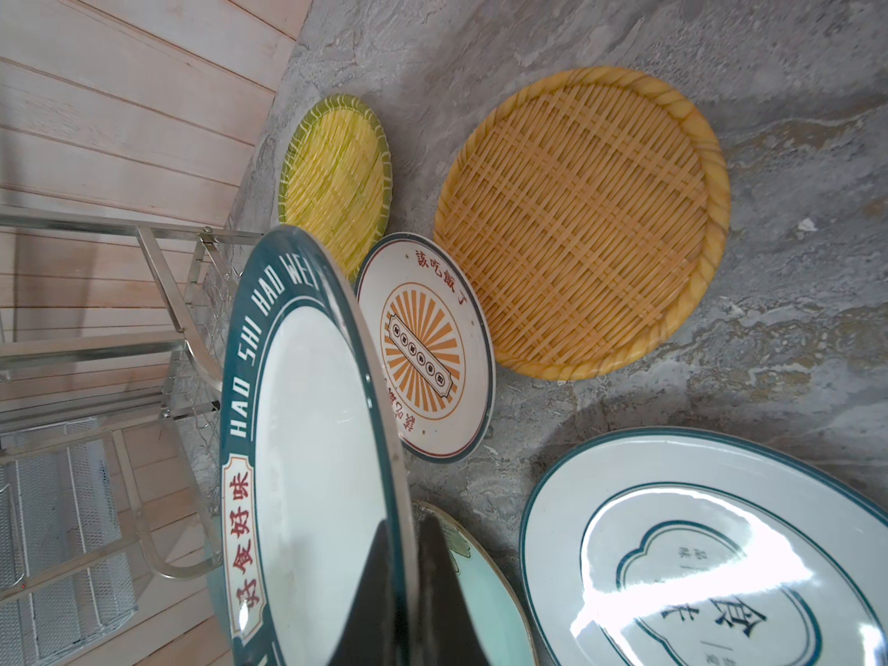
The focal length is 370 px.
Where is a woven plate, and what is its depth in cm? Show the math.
Position in the image: (580, 225)
Opposite edges: (523, 88), (657, 346)
Span in pixels = √((657 − 523)² + (346 − 88)²) = 291 px
True span ≈ 17.6 cm
Distance from the camera = focal length × true span ÷ span in pixels = 370 × 17.6 ÷ 291 = 22.4 cm
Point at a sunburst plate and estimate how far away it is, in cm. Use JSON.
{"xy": [424, 346], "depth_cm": 32.7}
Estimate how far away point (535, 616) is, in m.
0.269
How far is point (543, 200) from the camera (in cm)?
26.0
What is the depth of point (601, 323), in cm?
23.5
